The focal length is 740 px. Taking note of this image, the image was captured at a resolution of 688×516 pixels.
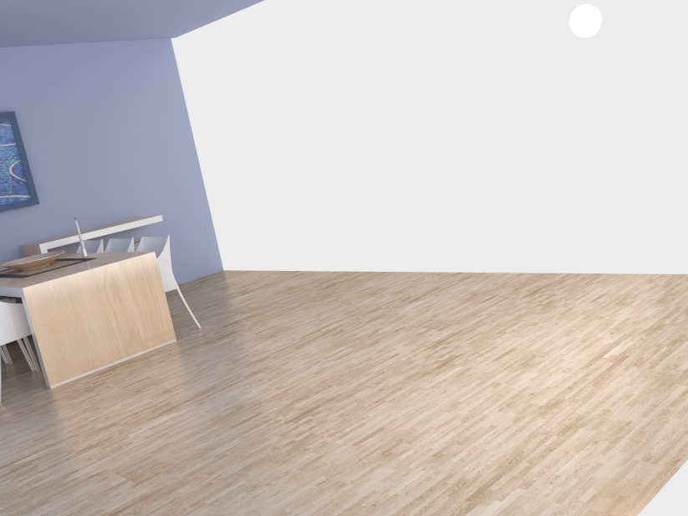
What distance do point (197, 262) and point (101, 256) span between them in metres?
2.58

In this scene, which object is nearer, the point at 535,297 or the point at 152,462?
the point at 152,462

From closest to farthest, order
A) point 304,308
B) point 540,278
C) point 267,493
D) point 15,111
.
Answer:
1. point 267,493
2. point 540,278
3. point 304,308
4. point 15,111

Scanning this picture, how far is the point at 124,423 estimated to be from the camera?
13.4ft

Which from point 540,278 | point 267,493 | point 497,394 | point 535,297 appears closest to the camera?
point 267,493

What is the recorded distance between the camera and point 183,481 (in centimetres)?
320

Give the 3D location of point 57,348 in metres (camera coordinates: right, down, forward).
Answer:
(-1.97, 0.63, 5.15)

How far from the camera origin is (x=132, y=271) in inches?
218

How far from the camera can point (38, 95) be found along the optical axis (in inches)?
292

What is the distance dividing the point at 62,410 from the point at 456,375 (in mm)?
2442

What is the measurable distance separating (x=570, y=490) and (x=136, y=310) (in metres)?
3.85

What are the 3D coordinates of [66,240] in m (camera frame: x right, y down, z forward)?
(-2.64, -0.16, 7.11)

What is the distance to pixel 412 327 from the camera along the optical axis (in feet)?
16.0

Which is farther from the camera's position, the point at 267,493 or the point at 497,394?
the point at 497,394

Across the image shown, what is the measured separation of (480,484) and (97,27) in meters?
6.03

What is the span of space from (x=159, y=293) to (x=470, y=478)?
354 centimetres

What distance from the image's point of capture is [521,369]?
372 centimetres

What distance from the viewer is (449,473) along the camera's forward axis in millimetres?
2799

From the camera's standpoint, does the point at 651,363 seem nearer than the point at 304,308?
Yes

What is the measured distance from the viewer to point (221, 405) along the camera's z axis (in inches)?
161

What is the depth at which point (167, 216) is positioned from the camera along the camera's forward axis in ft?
27.4

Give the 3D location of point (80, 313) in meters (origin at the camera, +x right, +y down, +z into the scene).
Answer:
(-1.86, 0.39, 5.26)

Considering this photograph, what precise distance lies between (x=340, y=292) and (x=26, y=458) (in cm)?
309
